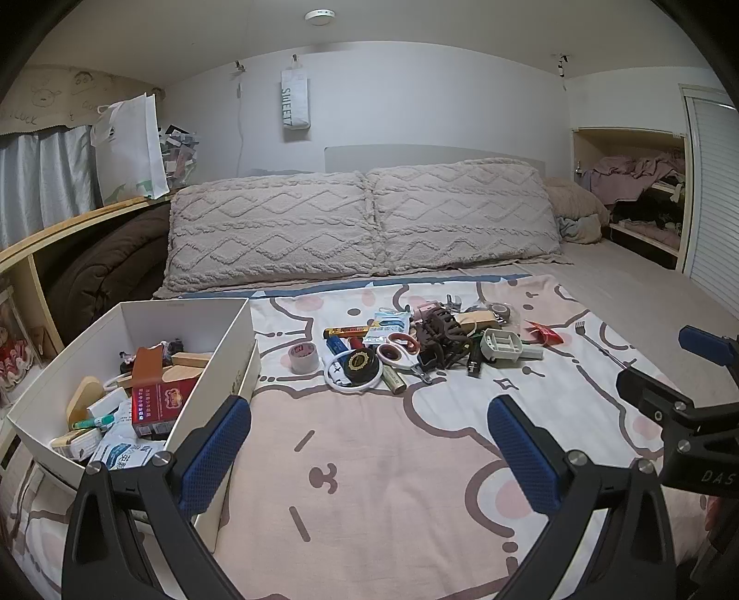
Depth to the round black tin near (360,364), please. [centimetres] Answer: Its depth is about 37.9 cm.
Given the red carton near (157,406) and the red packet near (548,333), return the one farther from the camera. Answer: The red packet, by depth.
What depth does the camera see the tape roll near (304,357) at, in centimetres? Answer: I'd say 39.7 cm.
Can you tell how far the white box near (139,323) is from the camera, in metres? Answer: I'd say 0.367 m.
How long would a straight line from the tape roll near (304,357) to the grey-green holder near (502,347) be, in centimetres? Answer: I'd say 28.8 cm.
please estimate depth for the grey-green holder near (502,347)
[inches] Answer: Depth: 14.9 in.
